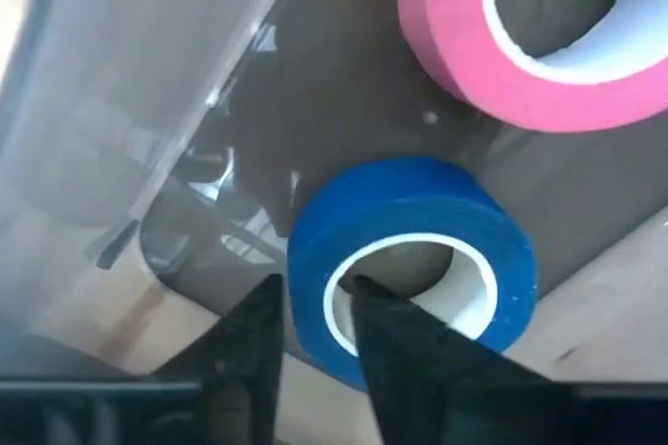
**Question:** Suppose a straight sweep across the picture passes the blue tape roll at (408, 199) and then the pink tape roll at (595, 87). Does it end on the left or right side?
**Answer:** right

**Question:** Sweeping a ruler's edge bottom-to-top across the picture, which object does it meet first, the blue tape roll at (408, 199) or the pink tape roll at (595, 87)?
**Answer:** the blue tape roll

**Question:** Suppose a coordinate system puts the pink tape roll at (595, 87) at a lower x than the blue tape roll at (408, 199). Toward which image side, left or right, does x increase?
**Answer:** left

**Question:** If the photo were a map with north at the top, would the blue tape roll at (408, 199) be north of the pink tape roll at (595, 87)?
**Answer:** no

